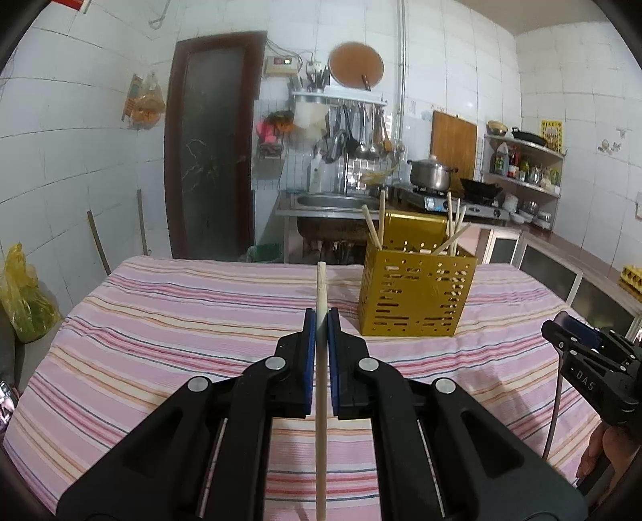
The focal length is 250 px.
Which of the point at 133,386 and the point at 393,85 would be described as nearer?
the point at 133,386

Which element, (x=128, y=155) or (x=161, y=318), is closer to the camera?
(x=161, y=318)

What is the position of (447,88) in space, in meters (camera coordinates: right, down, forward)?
(0.946, -1.248, 1.363)

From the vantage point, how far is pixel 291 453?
0.17 m

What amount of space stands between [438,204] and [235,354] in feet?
3.96

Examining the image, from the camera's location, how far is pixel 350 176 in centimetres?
149.5

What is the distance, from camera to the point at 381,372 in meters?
0.07

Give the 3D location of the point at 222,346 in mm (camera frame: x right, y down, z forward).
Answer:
(-126, 118, 284)

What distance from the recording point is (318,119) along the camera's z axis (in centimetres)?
128.5

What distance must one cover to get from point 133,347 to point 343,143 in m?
1.41

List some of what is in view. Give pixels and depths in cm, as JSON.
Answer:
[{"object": "gold perforated utensil holder", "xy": [415, 297], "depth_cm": 31.2}, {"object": "worktop", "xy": [161, 321], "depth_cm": 30.3}, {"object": "single wooden chopstick", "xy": [321, 289], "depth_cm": 13.3}]

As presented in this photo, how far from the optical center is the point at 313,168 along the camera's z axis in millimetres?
1461

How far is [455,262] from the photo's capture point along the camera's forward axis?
0.29 meters

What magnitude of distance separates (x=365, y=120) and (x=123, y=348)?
5.218ft

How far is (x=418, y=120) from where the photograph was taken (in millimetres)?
1446

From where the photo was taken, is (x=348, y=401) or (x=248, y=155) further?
(x=248, y=155)

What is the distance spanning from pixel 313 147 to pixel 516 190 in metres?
1.80

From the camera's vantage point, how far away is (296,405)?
0.06 meters
